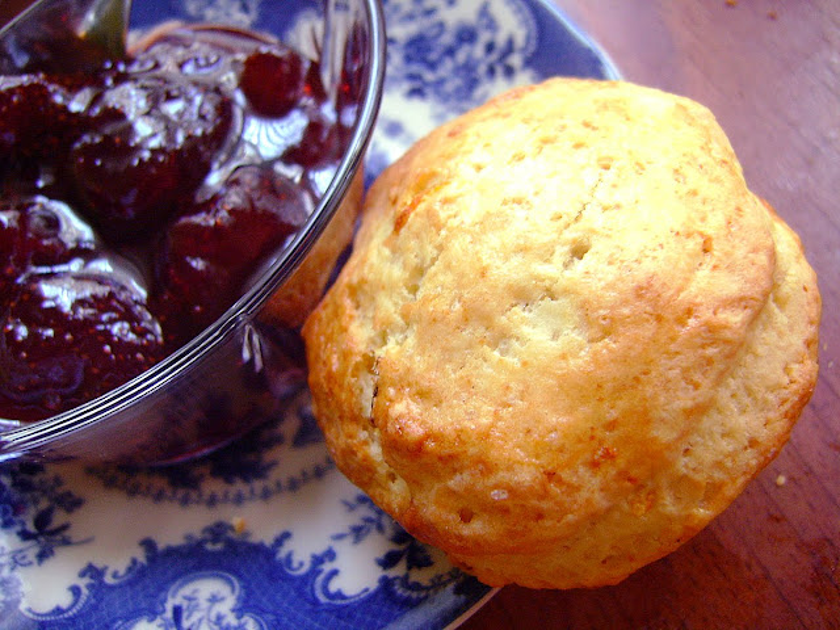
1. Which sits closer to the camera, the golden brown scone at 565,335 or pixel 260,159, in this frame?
Looking at the golden brown scone at 565,335 and pixel 260,159, the camera sits closer to the golden brown scone at 565,335.
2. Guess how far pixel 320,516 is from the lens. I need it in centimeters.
Pixel 320,516 sits 16.6 centimeters from the camera.
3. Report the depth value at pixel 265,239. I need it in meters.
Measured from the camera, pixel 265,239 is 0.155 meters away.
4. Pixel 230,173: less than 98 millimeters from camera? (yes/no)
No
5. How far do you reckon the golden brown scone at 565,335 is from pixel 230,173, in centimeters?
distance from the golden brown scone at 565,335 to pixel 230,173 is roughly 5.5 centimeters
